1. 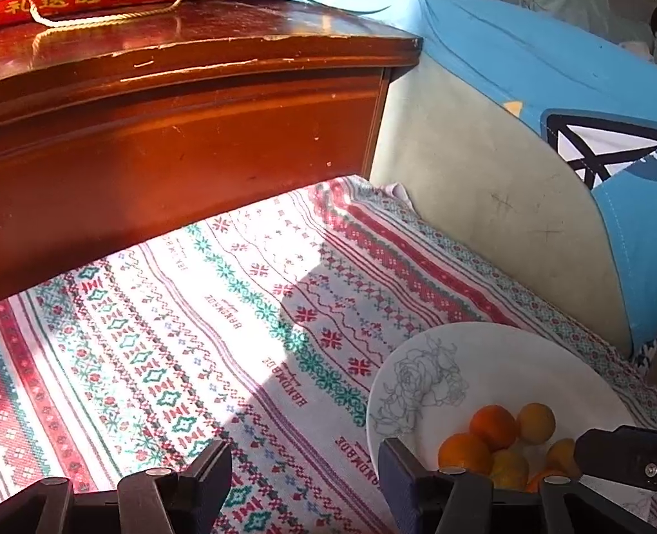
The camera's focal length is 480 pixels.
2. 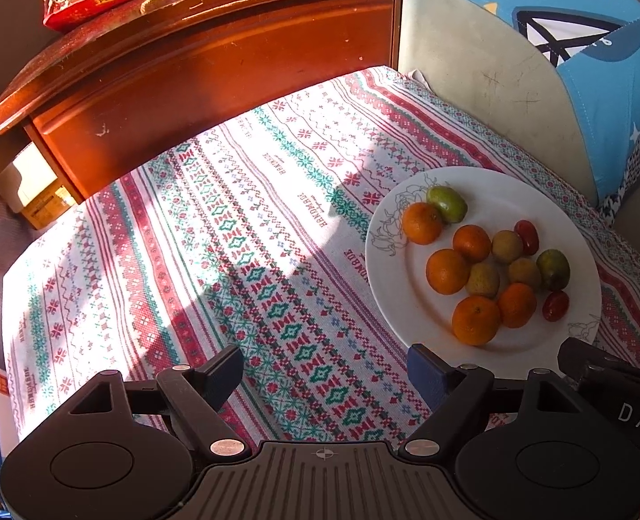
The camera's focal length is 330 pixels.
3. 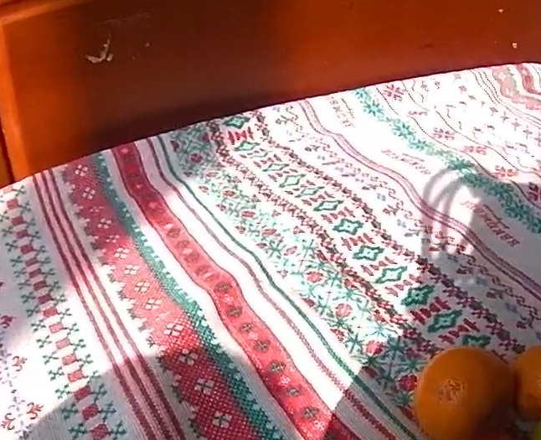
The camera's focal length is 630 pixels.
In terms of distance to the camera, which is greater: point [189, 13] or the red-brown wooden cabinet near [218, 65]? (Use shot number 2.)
The red-brown wooden cabinet near [218, 65] is the farther one.
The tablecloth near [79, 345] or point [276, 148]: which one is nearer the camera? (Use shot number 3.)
The closer one is the tablecloth near [79, 345].
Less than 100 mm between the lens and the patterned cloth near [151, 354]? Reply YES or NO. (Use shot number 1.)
NO
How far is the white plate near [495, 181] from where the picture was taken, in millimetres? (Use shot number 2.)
Depth: 271 mm.
